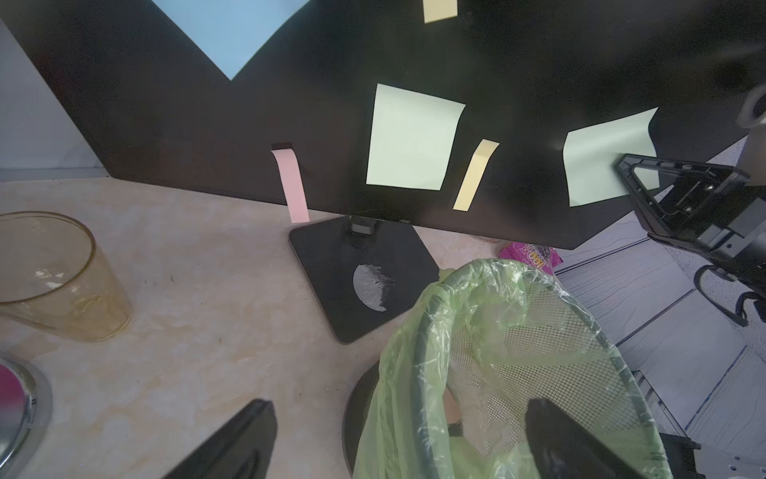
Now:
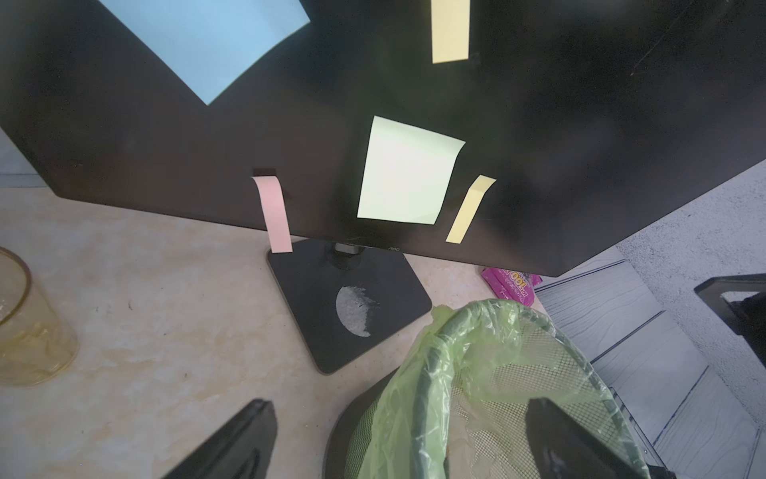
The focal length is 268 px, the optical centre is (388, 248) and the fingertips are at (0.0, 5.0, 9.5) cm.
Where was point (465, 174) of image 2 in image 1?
[468, 138]
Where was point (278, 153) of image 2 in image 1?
[294, 128]
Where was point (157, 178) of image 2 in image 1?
[190, 155]
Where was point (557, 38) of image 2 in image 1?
out of view
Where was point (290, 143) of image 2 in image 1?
[303, 117]
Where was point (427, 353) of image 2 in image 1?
[429, 300]
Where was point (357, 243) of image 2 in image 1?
[369, 216]
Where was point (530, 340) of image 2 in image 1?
[537, 301]
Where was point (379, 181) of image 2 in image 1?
[385, 148]
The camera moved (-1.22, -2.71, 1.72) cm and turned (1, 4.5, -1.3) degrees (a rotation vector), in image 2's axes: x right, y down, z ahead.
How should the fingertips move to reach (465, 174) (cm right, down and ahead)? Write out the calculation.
In image 1: (468, 138)
Lens distortion: small, but non-square pixels can throw off triangulation
Depth by eye ≈ 23.8 cm
Right of the camera ≈ 6.8 cm
Down from the camera ≈ -6.1 cm
Offset = (right, down, depth) - fingertips = (6.8, -6.1, 23.8) - (0.0, 5.0, 9.5) = (6.8, -11.1, 14.3) cm
Would closing now pinch that exact spot? no
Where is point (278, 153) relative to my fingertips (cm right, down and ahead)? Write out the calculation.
In image 1: (294, 128)
Lens distortion: small, but non-square pixels can throw off triangulation
Depth by eye ≈ 20.4 cm
Right of the camera ≈ -8.4 cm
Down from the camera ≈ -6.8 cm
Offset = (right, down, depth) - fingertips = (-8.4, -6.8, 20.4) - (0.0, 5.0, 9.5) = (-8.4, -11.8, 10.9) cm
Would closing now pinch that exact spot? no
